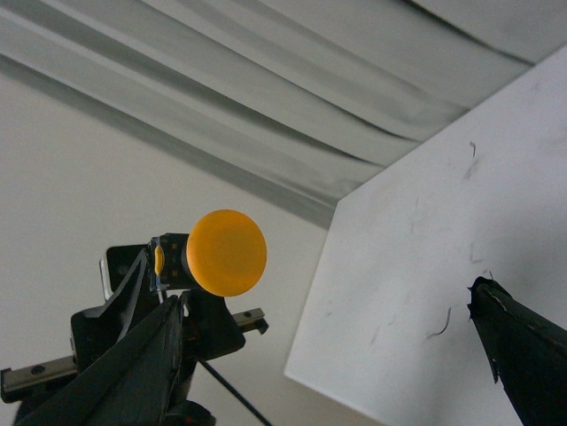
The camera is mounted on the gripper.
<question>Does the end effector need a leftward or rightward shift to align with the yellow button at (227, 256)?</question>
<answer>left</answer>
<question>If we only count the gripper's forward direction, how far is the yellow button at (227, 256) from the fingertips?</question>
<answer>3.9 cm</answer>
